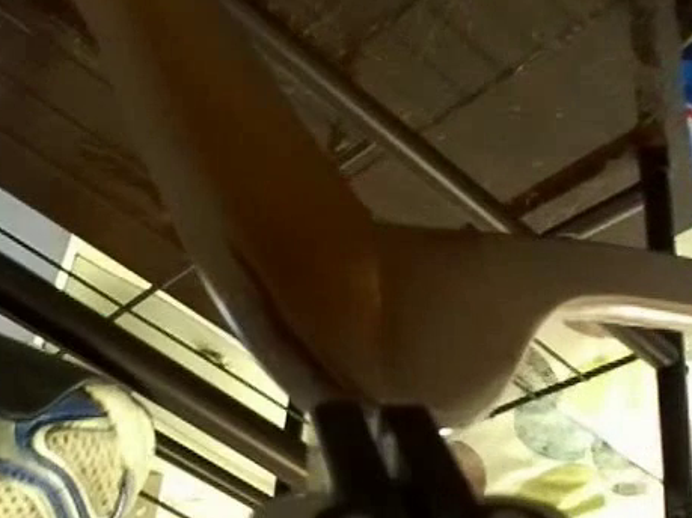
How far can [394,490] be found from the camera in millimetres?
141

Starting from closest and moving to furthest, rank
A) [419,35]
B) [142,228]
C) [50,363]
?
[50,363]
[419,35]
[142,228]

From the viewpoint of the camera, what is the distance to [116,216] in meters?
0.71

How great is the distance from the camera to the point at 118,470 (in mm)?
308

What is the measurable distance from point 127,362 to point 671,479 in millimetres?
303

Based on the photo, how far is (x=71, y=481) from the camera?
296 mm

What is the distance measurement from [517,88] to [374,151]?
0.09 metres

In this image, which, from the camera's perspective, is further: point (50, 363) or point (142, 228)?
point (142, 228)

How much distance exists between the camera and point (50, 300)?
30.1 cm

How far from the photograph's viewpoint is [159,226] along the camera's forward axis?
2.333 ft

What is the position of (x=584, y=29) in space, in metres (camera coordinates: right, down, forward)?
(0.117, -0.115, 0.593)

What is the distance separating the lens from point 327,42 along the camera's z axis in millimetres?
610

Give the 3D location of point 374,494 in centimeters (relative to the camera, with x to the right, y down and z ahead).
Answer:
(0.3, 2.9, 13.8)

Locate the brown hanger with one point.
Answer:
(254, 173)

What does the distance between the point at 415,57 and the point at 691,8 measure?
0.13 m

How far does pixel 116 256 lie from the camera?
73.7cm

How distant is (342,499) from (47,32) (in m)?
0.52
